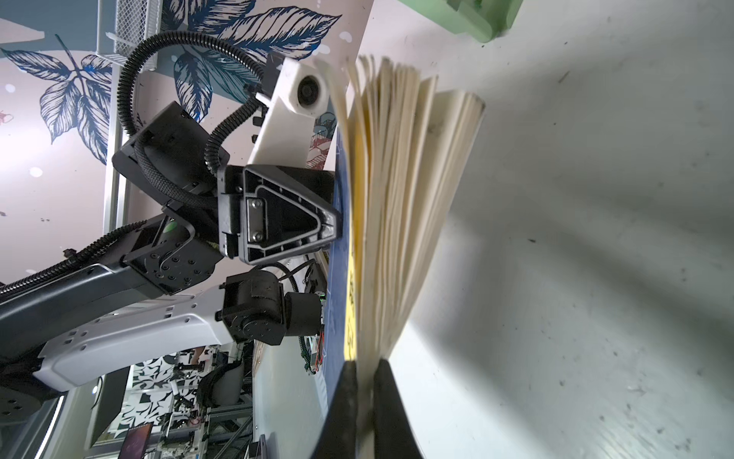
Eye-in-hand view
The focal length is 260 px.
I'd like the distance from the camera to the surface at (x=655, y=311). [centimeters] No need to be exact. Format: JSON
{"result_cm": 12}
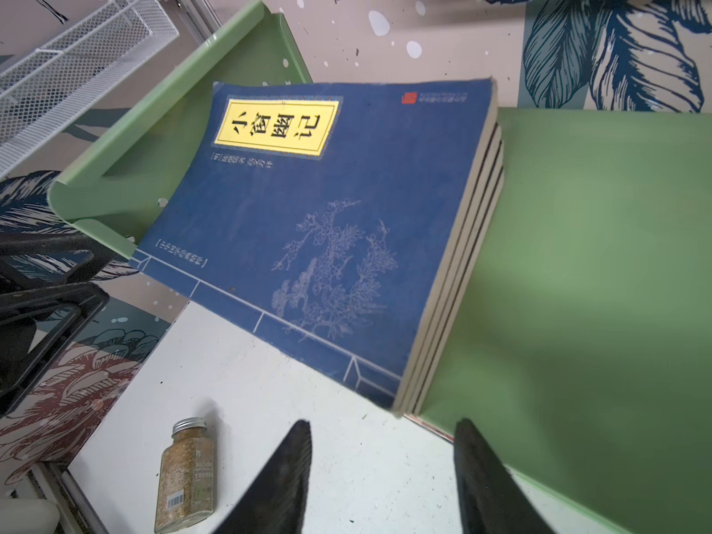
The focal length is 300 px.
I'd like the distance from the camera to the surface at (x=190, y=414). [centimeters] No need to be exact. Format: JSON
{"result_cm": 50}
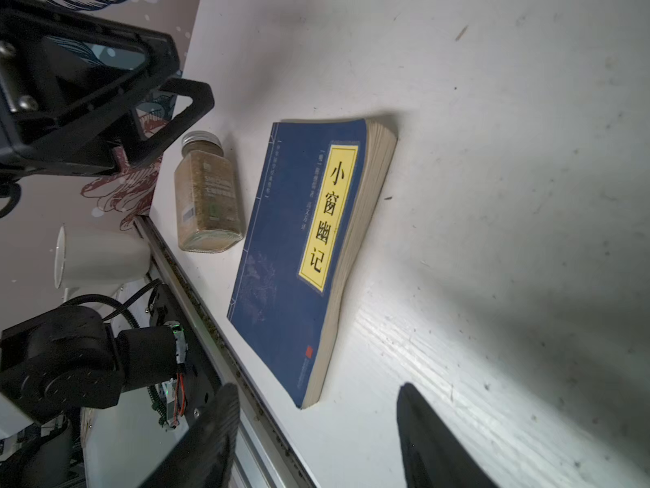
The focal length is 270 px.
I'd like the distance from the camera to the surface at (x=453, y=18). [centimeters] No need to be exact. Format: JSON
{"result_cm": 16}
